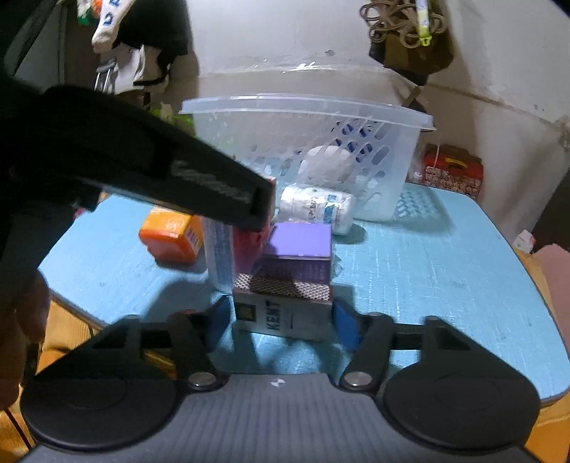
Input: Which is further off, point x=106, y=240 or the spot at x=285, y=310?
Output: point x=106, y=240
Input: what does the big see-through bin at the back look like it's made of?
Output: plastic
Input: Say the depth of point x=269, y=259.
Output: 148 mm
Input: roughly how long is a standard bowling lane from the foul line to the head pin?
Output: it's about 60 feet, or a little over 18 metres.
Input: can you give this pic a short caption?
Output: a black gripper reaches for small items on a light blue tabletop in front of a clear bin.
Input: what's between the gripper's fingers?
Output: a small grey item with lettering
